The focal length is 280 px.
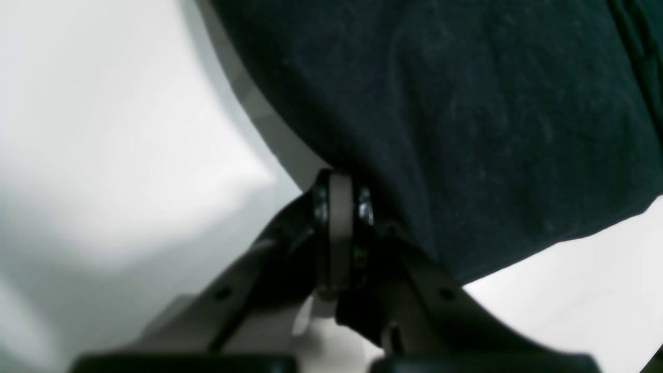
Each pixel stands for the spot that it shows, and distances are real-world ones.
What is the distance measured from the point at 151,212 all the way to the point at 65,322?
4.8cm

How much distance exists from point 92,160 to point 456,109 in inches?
5.88

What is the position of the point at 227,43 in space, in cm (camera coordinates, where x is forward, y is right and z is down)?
(11.7, -4.6, -6.1)

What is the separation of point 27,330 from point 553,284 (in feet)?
0.745

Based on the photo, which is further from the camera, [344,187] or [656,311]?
[656,311]

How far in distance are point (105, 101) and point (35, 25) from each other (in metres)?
0.039

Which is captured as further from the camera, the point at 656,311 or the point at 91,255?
the point at 656,311

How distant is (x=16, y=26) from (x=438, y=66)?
16.8 cm

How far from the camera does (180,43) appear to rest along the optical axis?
11.4 cm

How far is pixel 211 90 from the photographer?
11.5 centimetres

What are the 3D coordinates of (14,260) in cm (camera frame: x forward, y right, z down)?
(9.7, -11.5, 2.5)

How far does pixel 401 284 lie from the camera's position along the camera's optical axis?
7.2cm

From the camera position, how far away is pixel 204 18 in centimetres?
11.6

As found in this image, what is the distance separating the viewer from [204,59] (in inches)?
4.53

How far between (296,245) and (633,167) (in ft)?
0.584

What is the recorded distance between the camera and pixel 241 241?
0.375 feet

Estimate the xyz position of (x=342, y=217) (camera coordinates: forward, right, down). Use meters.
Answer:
(0.096, 0.002, 0.009)

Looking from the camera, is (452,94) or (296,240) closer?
(296,240)

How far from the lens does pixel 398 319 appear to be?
75 millimetres

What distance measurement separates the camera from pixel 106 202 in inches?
4.13

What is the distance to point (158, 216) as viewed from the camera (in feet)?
0.356
